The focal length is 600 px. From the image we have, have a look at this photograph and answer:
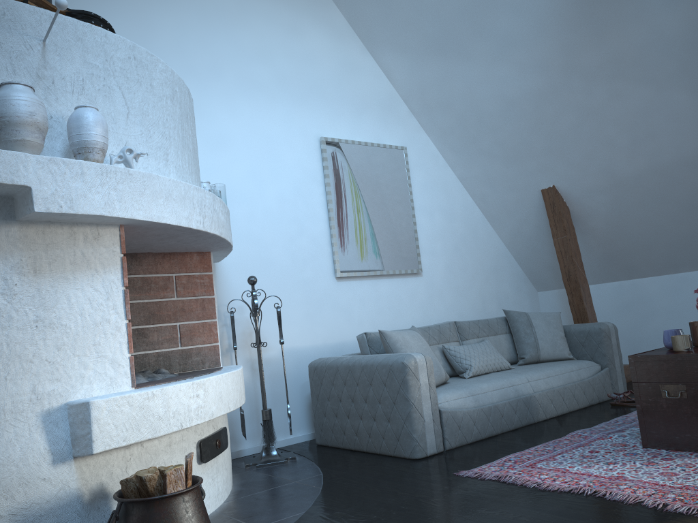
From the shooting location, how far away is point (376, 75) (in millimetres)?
5599

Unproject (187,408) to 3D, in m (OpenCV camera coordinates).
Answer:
(-0.71, 0.65, 2.68)

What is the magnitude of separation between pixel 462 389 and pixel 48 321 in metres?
2.57

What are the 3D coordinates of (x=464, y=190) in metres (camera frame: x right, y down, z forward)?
(1.16, -0.72, 6.09)

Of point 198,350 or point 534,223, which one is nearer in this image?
point 198,350

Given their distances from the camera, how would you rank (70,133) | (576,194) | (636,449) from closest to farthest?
(70,133)
(636,449)
(576,194)

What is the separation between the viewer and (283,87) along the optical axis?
4.94 meters

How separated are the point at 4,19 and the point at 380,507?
8.54 ft

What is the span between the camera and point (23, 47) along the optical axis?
2487mm

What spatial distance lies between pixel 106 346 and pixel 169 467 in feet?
2.01

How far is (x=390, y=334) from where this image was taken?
4.06m

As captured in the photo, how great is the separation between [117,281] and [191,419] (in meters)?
0.69

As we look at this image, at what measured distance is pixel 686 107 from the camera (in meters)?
4.37

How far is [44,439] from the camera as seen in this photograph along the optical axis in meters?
2.25

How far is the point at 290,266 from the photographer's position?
471cm

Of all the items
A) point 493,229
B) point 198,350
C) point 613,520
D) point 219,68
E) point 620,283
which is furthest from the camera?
point 493,229

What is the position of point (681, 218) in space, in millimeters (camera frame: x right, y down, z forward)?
(2756, -358, 5003)

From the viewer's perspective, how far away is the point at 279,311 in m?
4.12

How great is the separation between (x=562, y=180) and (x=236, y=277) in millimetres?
3009

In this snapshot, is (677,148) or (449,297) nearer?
(677,148)

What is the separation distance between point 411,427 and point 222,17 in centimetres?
337

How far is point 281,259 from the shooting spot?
15.3ft
